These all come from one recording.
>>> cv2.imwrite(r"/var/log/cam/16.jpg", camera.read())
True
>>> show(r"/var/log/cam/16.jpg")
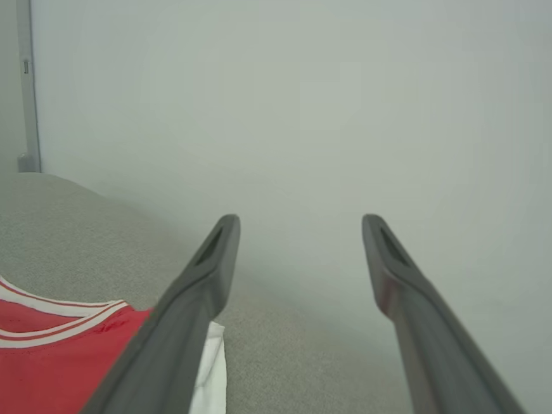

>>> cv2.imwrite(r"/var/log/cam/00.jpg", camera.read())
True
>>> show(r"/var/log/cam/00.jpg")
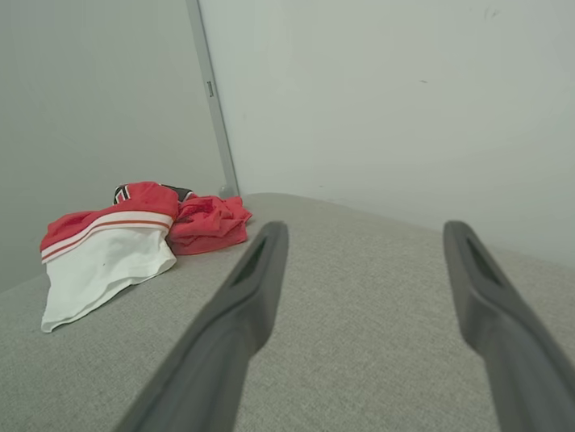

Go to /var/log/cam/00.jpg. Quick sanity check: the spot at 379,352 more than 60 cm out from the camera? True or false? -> false
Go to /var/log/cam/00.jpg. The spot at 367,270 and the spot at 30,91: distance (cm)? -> Somewhere around 75.7 cm.
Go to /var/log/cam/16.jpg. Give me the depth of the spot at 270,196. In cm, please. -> It's about 61.9 cm away.
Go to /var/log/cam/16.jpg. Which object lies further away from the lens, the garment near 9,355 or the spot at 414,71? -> The spot at 414,71 is more distant.
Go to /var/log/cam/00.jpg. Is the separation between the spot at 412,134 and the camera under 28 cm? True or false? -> false
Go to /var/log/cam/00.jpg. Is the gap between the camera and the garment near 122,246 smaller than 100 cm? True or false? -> true
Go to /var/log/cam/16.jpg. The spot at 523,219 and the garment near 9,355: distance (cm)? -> Around 62.6 cm, point to point.
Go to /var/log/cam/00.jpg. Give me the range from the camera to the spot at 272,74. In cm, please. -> 88.5 cm from the camera.
